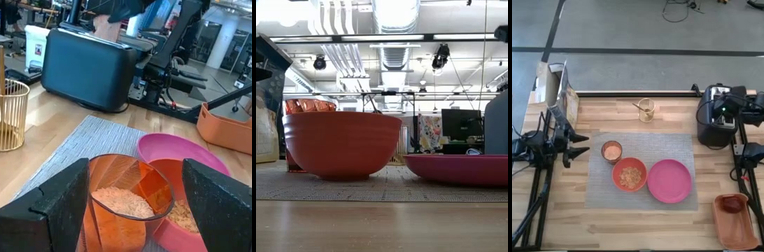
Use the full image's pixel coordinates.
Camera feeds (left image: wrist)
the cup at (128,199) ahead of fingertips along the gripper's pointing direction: 107 millimeters.
